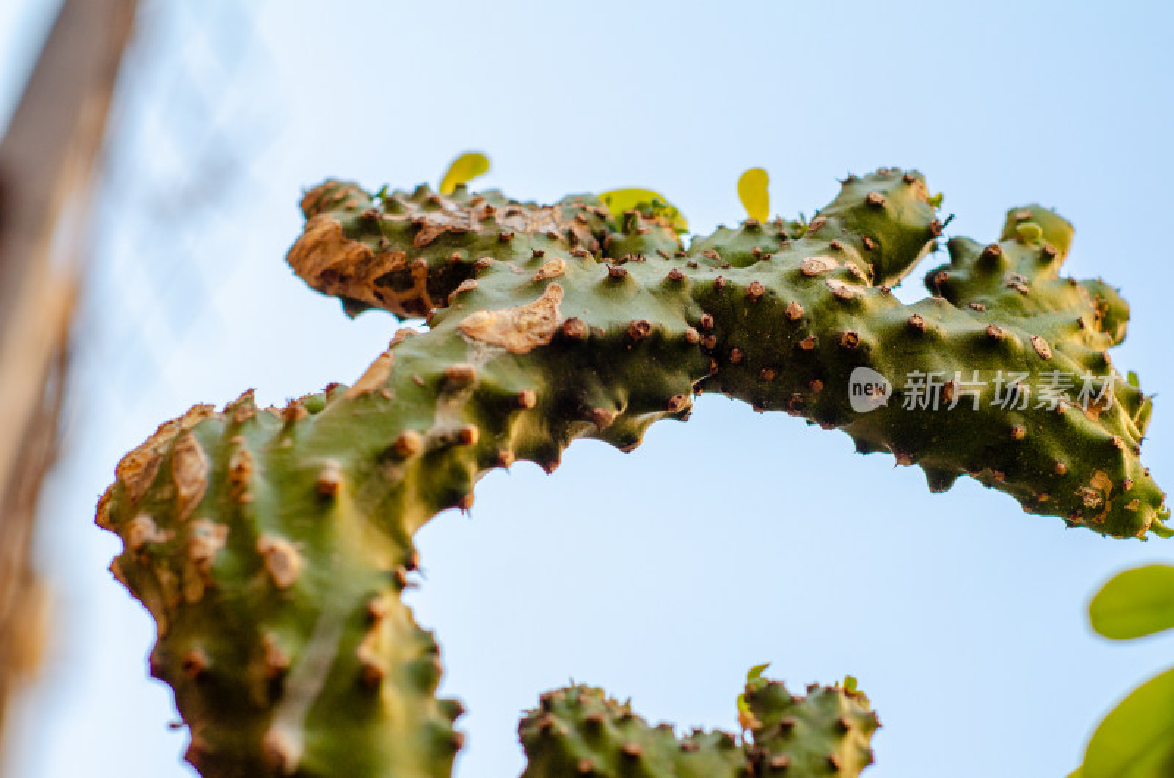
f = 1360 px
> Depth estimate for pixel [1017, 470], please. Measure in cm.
43.0 centimeters from the camera.
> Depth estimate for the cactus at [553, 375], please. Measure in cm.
38.5 centimeters from the camera.
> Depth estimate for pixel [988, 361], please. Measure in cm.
43.2 centimeters from the camera.
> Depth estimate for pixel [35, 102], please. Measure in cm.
21.1 centimeters from the camera.
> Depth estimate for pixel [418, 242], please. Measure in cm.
48.8 centimeters from the camera.
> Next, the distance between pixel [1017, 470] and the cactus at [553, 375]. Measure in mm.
155 millimeters
